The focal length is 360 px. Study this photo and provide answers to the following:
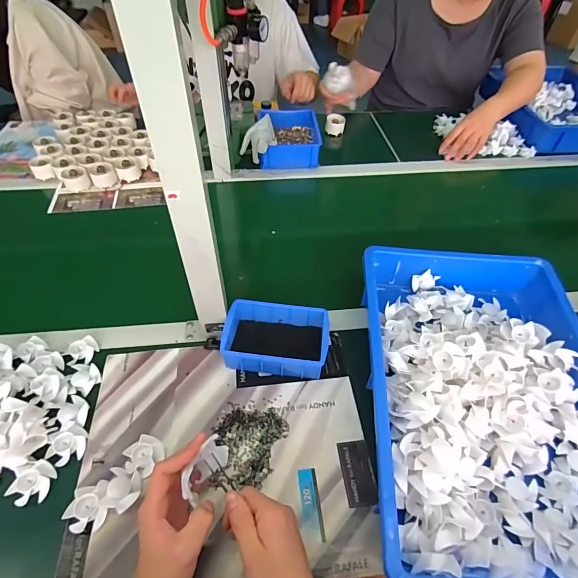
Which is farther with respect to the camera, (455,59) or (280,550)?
(455,59)

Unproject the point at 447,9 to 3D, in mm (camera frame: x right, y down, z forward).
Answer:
(431, -761, 993)

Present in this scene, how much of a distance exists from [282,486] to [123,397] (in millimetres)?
245

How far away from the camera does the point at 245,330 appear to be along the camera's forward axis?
0.558 m

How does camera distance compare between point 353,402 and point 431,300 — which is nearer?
point 353,402

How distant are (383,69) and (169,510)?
1246 millimetres

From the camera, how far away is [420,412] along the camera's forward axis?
0.413 metres

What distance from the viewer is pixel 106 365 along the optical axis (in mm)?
528

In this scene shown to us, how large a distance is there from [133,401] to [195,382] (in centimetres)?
8.3

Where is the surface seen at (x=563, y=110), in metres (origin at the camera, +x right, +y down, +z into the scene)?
(0.803, -0.522, 1.066)

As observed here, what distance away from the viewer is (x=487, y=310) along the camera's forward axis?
58.5cm

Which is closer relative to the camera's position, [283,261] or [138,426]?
[138,426]

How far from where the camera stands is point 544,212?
4.382 feet

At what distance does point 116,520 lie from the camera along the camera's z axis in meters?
0.399

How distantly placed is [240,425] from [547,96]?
124.1cm

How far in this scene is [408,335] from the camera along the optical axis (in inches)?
20.41

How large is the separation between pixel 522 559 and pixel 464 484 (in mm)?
78

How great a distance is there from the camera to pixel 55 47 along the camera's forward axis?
109.9cm

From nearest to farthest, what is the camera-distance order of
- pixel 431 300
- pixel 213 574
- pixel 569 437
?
pixel 213 574 < pixel 569 437 < pixel 431 300

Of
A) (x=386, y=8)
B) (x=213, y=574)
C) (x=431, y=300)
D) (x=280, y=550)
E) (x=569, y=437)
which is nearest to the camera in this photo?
(x=280, y=550)

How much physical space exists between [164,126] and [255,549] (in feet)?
1.263

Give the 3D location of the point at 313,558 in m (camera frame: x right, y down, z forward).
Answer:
(0.026, 0.288, 0.389)

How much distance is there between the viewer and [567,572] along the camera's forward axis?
0.366 m
